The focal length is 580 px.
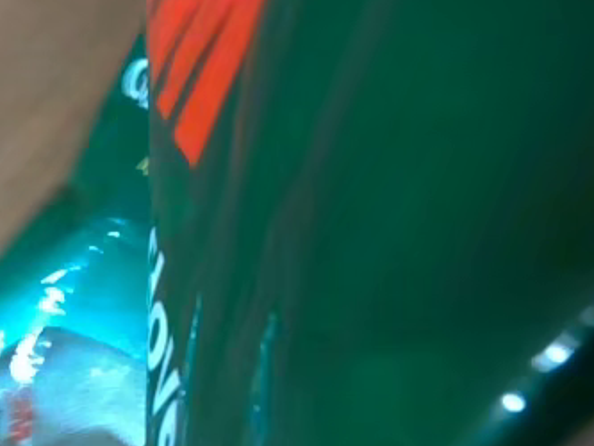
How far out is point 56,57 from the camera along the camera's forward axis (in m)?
0.165

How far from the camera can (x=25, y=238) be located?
6.06 inches

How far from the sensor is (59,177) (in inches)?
6.12

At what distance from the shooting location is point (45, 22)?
16.9 cm

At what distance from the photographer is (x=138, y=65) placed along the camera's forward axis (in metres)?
0.156

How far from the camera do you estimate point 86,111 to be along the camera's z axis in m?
0.158

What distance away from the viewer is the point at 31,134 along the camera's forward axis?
0.529 feet

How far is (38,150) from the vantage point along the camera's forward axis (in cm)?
15.9
